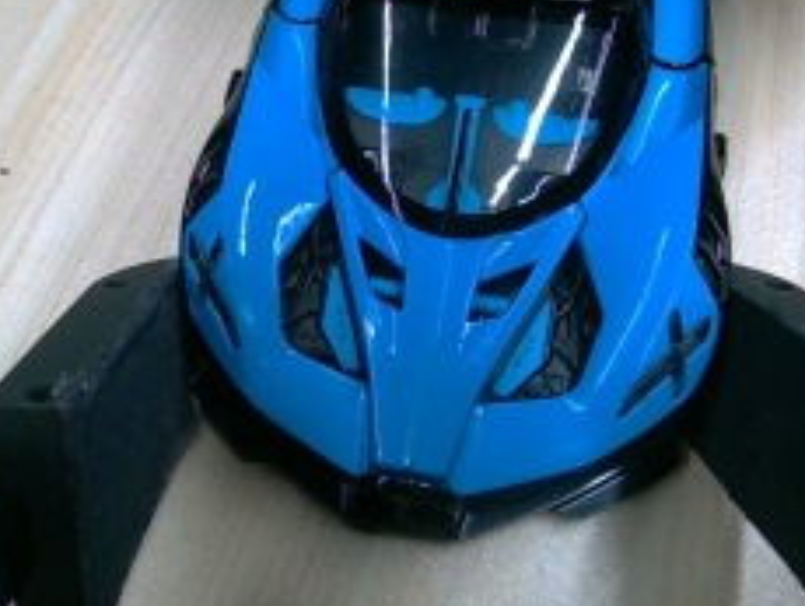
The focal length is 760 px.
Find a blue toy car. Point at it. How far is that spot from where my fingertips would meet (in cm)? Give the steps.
Where the fingertips would meet: pixel (432, 310), depth ≈ 11.4 cm
Blue toy car: pixel (456, 218), depth ≈ 8.5 cm
Forward = object depth − fingertip depth = 8.5 − 11.4 = -2.9 cm
Right of the fingertips ≈ 0.0 cm
Down from the fingertips ≈ -1.2 cm
Distance = √(forward² + right² + down²) = √((-2.9)² + 0.0² + (-1.2)²) = 3.1 cm
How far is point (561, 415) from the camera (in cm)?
7.8
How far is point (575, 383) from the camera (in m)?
0.08
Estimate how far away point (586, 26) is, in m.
0.09
